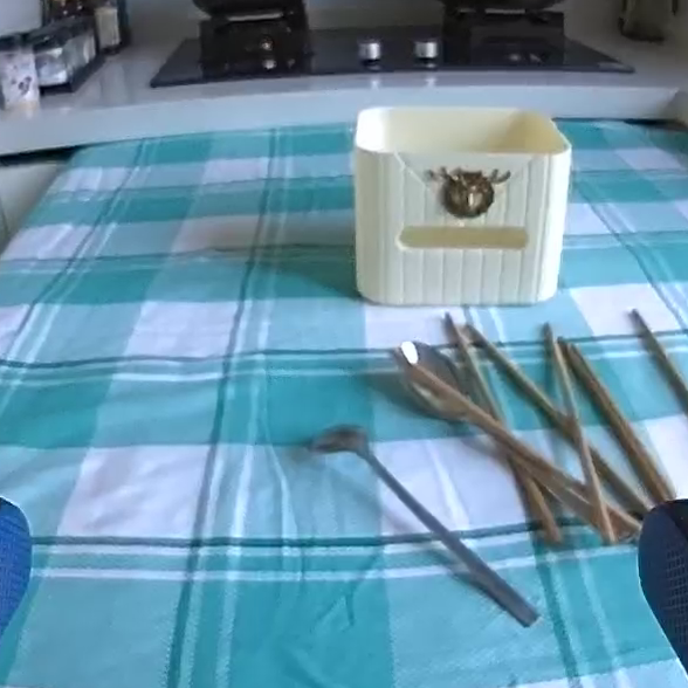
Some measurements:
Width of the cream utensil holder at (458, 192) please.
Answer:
about 15.6 centimeters
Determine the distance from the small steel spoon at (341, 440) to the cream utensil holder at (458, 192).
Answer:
about 20.0 centimeters
